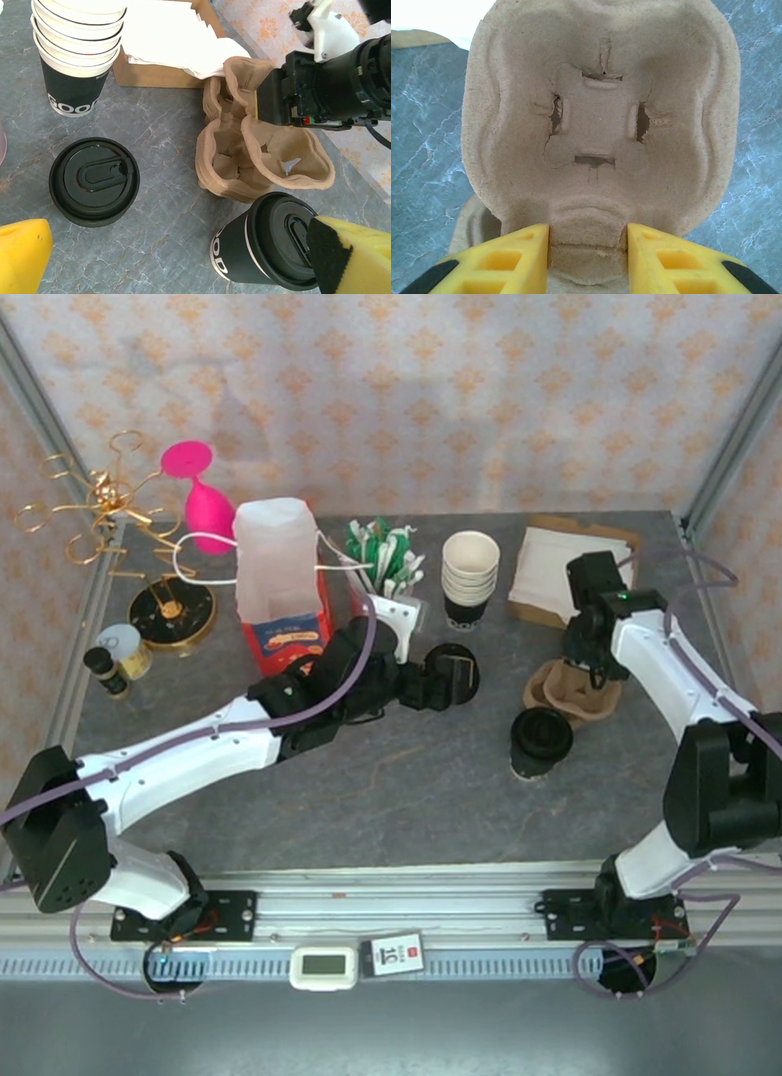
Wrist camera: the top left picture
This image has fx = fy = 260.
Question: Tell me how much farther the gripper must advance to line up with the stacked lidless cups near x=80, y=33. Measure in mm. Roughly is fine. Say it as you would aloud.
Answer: one hundred seventy-eight millimetres

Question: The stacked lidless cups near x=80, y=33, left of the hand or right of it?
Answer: left

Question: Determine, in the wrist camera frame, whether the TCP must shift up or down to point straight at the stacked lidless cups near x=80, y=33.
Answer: up

